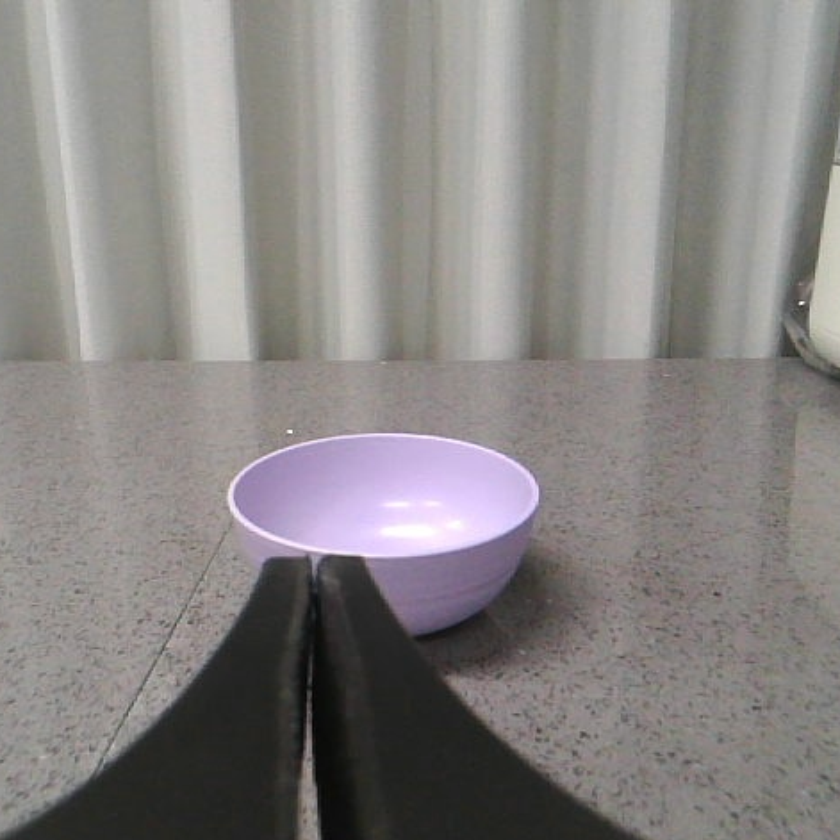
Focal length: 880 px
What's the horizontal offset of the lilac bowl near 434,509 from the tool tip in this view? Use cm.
6.0 to the right
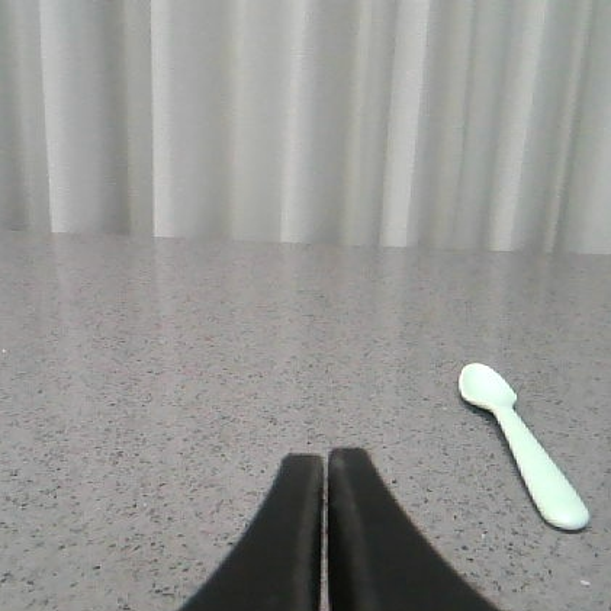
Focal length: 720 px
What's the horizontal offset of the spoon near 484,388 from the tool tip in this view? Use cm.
10.3 to the right
